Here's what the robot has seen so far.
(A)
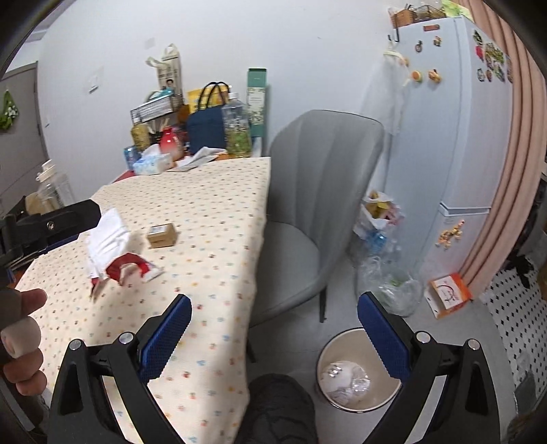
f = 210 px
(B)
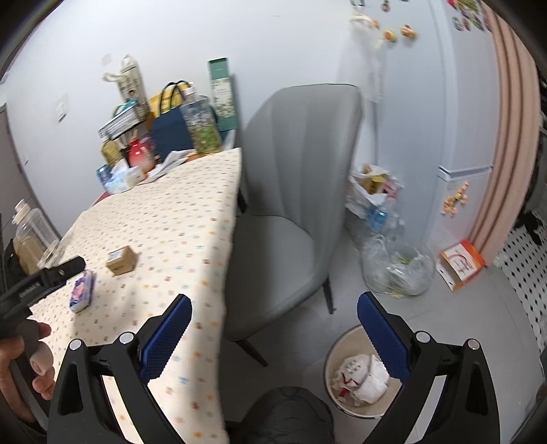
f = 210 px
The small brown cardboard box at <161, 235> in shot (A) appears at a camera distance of 32 cm.
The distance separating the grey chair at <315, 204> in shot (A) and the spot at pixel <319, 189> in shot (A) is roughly 6 cm.
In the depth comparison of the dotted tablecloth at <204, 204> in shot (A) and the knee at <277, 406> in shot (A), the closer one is the knee.
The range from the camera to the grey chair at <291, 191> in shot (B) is 70 cm.
